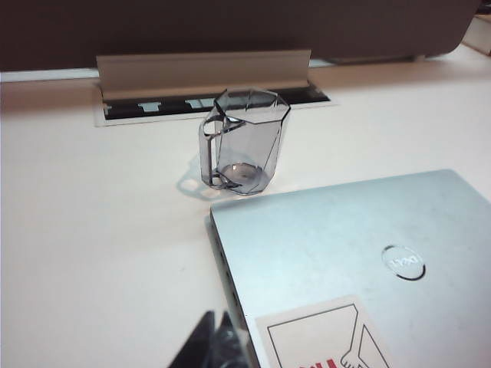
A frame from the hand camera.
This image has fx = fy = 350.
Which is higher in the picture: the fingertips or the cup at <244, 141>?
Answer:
the cup at <244, 141>
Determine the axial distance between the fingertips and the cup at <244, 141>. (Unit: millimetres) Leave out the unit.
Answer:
267
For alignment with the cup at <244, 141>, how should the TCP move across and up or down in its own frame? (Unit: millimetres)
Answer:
left 1, down 54
